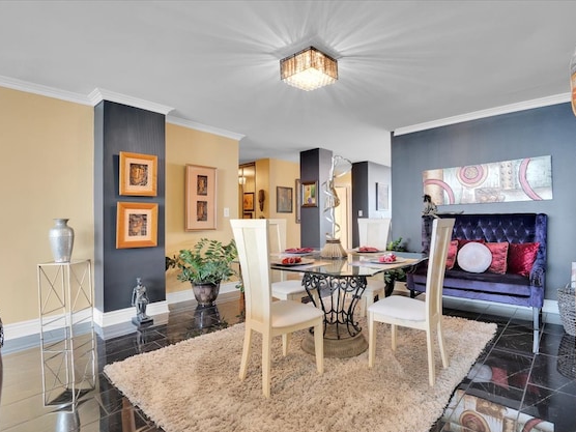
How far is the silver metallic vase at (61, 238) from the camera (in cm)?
271.9
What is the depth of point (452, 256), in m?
3.604
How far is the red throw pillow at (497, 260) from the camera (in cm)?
330.9
